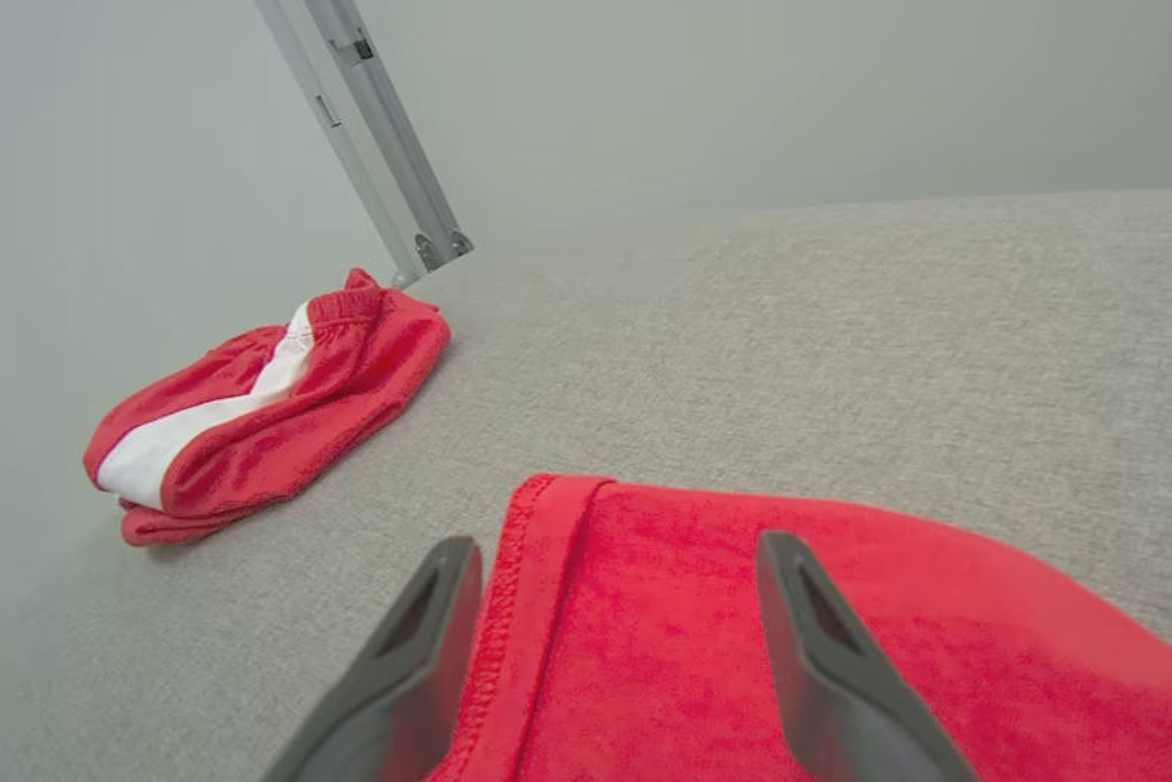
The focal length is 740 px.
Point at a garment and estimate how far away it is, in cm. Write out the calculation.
Pixel: (207, 449)
Edge pixels: (121, 498), (439, 316)
Size in the image = sqrt((439 - 121)**2 + (498 - 316)**2) = 366 px
Real size ~ 17.8 cm
Depth = focal length * real size / size in the image = 740 * 17.8 / 366 = 36.0 cm
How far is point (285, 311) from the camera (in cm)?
85.6
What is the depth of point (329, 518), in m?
0.325
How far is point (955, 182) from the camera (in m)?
0.619
